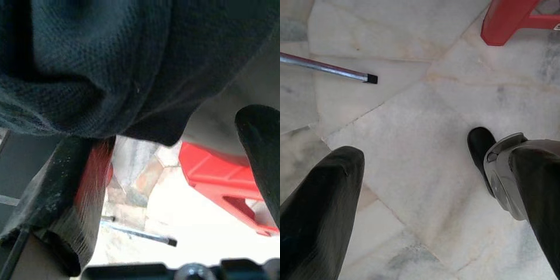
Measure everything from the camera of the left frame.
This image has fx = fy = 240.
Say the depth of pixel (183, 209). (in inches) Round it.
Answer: The depth is 34in.
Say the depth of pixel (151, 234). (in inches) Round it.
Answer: The depth is 37in.
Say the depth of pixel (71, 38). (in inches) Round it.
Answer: The depth is 2in.
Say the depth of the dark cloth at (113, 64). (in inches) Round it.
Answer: The depth is 2in.
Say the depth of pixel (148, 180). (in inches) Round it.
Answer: The depth is 43in.
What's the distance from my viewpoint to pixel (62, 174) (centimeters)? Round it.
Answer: The camera is 6cm from pixel (62, 174).
